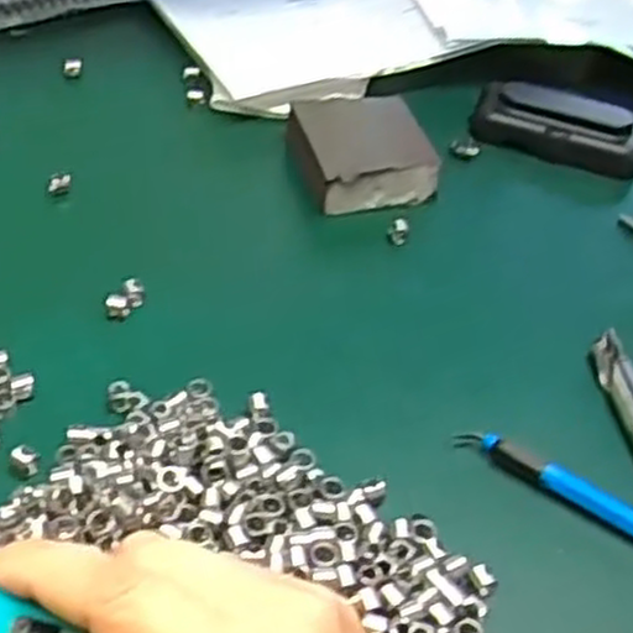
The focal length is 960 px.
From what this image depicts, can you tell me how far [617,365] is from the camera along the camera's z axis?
1.479 ft

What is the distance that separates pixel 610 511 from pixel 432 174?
9.04 inches

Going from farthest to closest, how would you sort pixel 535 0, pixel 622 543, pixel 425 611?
pixel 535 0 → pixel 622 543 → pixel 425 611

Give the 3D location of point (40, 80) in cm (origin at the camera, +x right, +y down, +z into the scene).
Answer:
(-17.4, -14.8, 60.7)

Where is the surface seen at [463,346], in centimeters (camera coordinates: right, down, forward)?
(7.4, 1.5, 48.0)

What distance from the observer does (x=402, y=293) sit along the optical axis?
1.659 ft

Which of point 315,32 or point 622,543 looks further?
point 315,32

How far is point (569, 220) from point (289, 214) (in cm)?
16.4

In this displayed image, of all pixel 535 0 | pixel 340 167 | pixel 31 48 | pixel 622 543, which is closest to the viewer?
pixel 622 543

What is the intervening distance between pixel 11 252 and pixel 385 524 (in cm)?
24.0

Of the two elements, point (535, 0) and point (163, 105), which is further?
point (535, 0)

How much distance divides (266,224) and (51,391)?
0.177m

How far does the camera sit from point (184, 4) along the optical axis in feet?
2.223

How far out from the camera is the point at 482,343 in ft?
1.586

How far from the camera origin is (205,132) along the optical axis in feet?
1.937

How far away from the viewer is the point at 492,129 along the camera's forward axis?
1.980 ft

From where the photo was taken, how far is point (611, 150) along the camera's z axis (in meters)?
0.597

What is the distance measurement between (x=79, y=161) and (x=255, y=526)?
27.6 cm

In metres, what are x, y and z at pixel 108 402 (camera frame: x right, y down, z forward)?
(-0.089, 0.037, 0.409)

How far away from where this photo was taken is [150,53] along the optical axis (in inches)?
25.42

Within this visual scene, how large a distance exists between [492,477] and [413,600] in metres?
0.084

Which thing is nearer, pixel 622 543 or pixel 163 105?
pixel 622 543

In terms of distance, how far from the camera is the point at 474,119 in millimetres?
615
